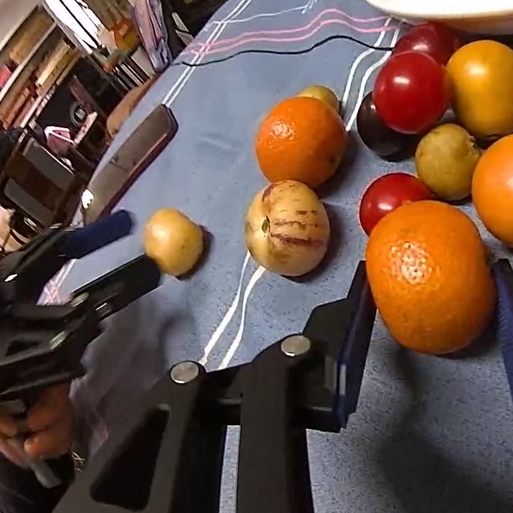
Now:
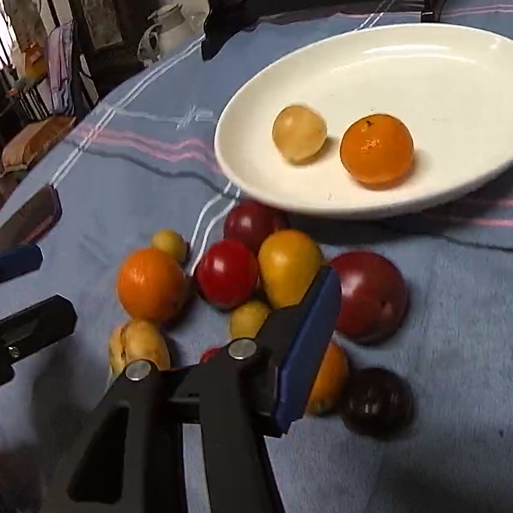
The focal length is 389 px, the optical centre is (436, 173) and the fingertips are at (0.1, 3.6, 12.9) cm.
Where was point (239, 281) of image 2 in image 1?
[430, 96]
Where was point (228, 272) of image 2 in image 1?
[416, 87]
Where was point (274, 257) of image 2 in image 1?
[469, 69]
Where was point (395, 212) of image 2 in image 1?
out of view
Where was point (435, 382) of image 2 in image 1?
out of view
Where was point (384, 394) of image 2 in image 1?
out of view
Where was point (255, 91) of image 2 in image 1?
out of view
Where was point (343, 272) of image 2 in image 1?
out of view
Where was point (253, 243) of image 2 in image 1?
[438, 59]
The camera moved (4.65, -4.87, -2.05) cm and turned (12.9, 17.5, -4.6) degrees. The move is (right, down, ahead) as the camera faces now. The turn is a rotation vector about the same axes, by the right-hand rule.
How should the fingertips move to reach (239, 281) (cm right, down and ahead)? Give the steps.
Match in image 1: (430, 96)
Lens distortion: too large to triangulate
Depth by eye ≈ 15.6 cm
Right of the camera ≈ -9.0 cm
Down from the camera ≈ 4.9 cm
From the fingertips = (right, down, depth) - fingertips = (-9.0, 4.9, 15.6) - (0.1, 3.6, 12.9) = (-9.1, 1.3, 2.7) cm
Would the fingertips close on that exact spot? no
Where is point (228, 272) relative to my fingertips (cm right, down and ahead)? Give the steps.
Match in image 1: (416, 87)
Lens distortion: too large to triangulate
Depth by eye ≈ 15.4 cm
Right of the camera ≈ -9.5 cm
Down from the camera ≈ 4.5 cm
From the fingertips = (right, down, depth) - fingertips = (-9.5, 4.5, 15.4) - (0.1, 3.6, 12.9) = (-9.6, 0.9, 2.5) cm
Would the fingertips close on that exact spot? no
